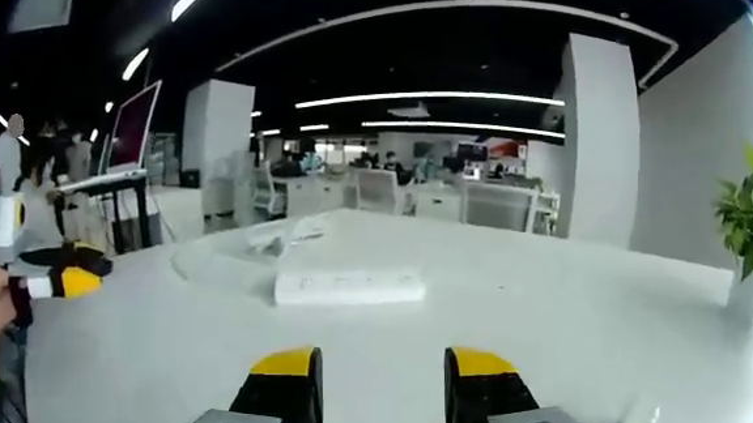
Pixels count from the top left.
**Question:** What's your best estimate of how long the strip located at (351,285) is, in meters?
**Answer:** Approximately 0.203m.

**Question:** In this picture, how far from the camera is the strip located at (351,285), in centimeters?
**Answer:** Around 36.4cm.

